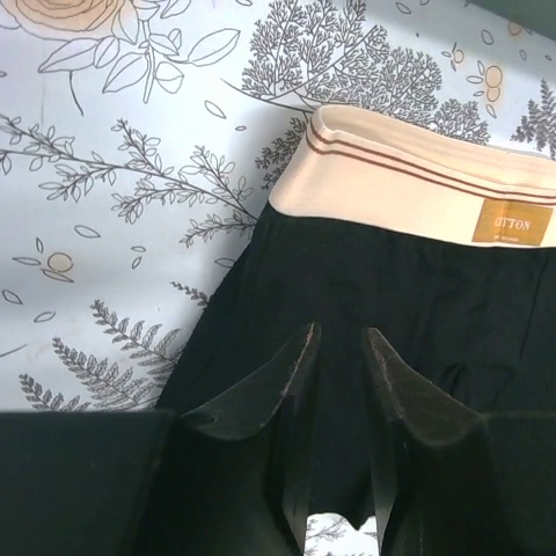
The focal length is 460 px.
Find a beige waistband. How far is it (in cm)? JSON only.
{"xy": [365, 167], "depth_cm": 18.5}
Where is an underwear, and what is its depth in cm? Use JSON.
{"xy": [496, 263], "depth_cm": 25.9}
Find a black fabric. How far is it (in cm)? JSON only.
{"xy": [509, 327], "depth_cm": 28.2}
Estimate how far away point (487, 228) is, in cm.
23.9
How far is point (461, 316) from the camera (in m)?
0.258
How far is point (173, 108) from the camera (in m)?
0.156
